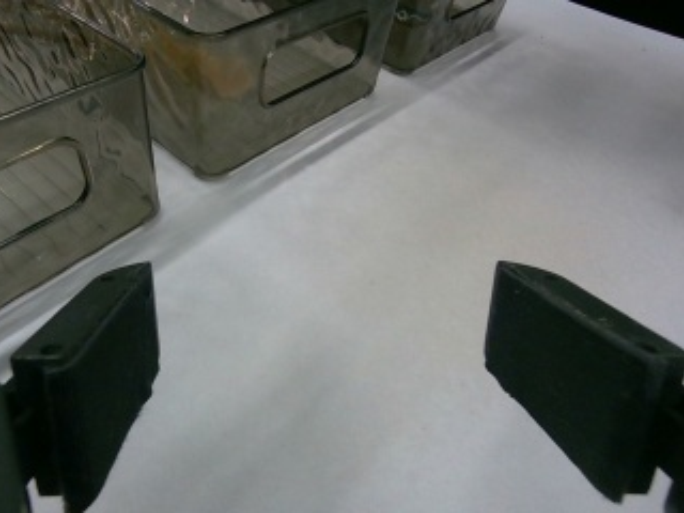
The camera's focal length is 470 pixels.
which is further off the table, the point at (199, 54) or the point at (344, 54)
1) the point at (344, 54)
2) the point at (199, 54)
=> 2) the point at (199, 54)
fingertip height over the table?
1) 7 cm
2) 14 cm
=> 1) 7 cm
